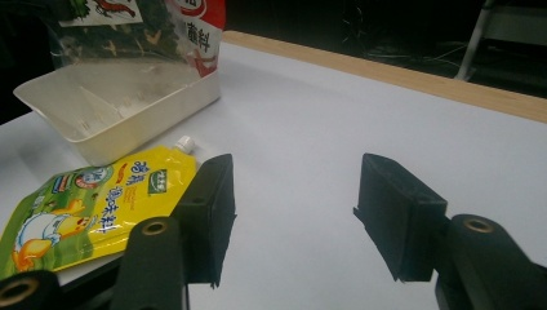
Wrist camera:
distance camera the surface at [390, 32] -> 71.8 inches
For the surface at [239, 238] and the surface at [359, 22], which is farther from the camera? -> the surface at [359, 22]
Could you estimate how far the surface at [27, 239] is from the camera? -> 10.6 inches
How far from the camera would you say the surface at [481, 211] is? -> 10.0 inches
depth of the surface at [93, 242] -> 10.2 inches
